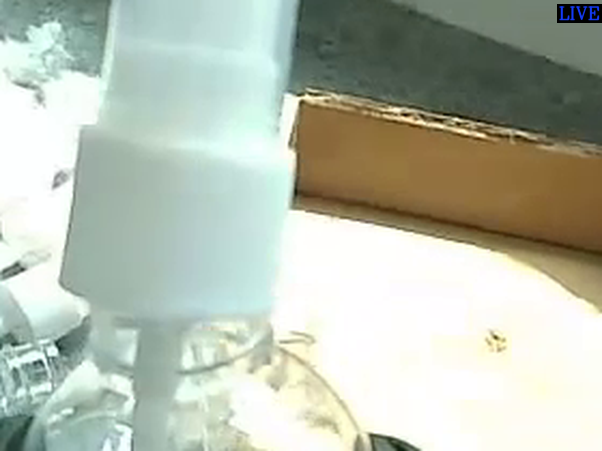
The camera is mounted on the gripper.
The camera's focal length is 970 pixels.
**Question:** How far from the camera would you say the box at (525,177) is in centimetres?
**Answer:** About 35 centimeters

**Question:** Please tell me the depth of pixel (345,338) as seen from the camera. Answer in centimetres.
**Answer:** About 31 centimeters

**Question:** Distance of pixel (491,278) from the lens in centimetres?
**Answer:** About 34 centimeters

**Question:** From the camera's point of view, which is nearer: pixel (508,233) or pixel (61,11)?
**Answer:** Pixel (508,233)

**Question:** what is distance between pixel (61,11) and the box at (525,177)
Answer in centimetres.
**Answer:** About 22 centimeters

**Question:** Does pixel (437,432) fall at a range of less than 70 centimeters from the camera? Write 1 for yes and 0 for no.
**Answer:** 1

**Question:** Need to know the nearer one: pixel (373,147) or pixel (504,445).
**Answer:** Pixel (504,445)

